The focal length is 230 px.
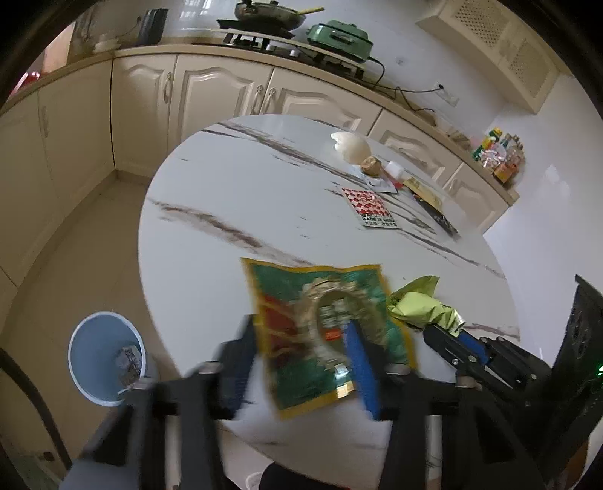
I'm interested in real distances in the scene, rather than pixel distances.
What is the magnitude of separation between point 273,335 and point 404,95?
1453mm

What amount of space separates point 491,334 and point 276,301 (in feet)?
0.984

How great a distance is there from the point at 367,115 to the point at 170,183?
0.772 meters

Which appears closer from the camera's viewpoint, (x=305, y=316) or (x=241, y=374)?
(x=241, y=374)

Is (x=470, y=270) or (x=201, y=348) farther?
(x=470, y=270)

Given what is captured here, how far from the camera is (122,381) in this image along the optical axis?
0.530 meters

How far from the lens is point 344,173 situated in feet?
1.062

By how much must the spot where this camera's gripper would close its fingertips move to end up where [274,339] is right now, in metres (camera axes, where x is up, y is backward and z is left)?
(-0.012, -0.015, 0.018)

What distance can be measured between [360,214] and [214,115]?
837 mm

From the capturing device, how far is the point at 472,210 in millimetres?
914

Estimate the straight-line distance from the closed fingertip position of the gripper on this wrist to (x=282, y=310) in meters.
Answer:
0.032

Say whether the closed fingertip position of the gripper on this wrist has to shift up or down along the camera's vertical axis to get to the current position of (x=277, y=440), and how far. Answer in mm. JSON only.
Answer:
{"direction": "down", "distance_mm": 67}

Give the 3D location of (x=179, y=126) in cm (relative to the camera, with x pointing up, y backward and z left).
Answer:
(59.4, -79.9, 52.9)

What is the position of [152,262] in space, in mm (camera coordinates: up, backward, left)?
(2, -150, 110)

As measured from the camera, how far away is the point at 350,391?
0.468ft

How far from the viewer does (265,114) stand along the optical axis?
29.65 inches

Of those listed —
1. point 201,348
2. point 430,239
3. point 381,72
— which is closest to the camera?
point 201,348

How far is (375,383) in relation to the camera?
0.265 ft

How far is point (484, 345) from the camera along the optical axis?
15.5 cm

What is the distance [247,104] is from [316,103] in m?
0.258

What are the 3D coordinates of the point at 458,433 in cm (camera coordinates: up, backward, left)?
(-5.7, -5.2, -5.3)

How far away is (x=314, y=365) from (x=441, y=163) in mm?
973

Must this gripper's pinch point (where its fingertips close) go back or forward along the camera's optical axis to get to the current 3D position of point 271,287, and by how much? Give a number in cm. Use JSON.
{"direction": "forward", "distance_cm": 3.6}

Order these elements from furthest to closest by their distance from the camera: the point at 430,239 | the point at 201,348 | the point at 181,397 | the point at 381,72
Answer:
the point at 381,72 > the point at 430,239 > the point at 201,348 > the point at 181,397

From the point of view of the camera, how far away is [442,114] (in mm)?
1032

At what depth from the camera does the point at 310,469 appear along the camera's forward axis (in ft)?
0.342

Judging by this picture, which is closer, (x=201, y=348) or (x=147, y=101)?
(x=201, y=348)
